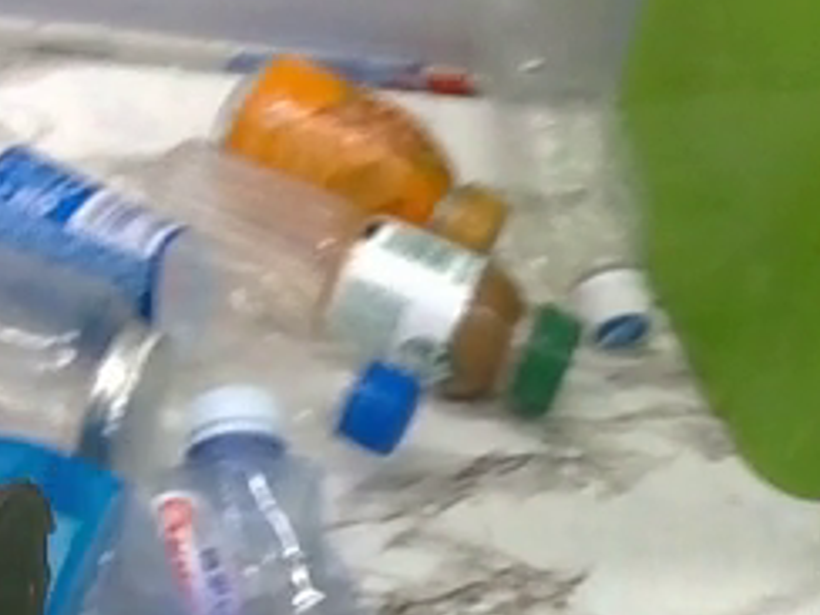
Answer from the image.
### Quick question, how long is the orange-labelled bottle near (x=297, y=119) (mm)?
116

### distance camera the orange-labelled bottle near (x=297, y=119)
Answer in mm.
518

